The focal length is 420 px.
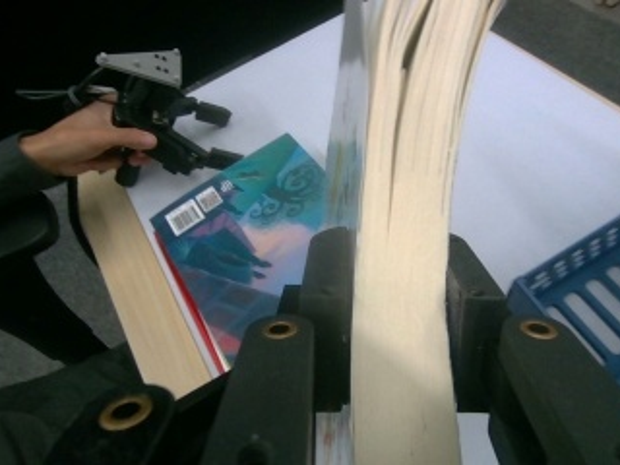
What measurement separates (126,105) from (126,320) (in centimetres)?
21.9

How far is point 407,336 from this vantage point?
0.249ft

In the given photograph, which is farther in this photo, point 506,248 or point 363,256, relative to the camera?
point 506,248

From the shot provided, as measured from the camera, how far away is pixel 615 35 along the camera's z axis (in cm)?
137.5

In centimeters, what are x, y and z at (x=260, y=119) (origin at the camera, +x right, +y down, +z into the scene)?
(-6.1, -14.4, 54.0)

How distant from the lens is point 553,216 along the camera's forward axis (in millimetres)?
389

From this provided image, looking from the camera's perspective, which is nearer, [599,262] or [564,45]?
[599,262]

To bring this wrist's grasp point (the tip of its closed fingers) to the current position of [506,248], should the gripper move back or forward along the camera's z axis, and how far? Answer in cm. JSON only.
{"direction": "forward", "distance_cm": 27.1}

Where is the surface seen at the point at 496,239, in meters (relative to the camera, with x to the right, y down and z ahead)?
(0.179, 0.007, 0.390)

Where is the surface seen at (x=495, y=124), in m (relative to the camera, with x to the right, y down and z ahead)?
(0.209, -0.122, 0.459)

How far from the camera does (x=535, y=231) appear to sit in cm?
38.5

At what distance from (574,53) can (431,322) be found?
1.688 meters

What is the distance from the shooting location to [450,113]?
83 millimetres

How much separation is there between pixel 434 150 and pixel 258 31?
760 mm

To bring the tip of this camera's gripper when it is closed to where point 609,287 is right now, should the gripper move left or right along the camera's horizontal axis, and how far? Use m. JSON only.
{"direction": "right", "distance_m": 0.240}

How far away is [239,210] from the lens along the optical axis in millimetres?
415

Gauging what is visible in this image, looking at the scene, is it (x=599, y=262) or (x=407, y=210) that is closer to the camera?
(x=407, y=210)

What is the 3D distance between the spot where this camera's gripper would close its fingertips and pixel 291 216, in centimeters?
28.9

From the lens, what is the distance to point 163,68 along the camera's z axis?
42.2 centimetres

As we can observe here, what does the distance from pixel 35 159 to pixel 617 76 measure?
1.590 metres

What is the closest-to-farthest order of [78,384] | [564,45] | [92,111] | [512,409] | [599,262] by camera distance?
[512,409] < [599,262] < [92,111] < [78,384] < [564,45]

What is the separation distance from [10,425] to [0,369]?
3.225ft

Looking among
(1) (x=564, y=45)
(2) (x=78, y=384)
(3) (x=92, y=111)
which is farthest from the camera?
(1) (x=564, y=45)

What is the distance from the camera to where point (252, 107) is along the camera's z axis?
0.555 meters

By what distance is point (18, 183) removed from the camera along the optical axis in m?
0.447

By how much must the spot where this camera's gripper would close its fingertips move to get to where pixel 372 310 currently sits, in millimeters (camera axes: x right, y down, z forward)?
(-6, 8, -34)
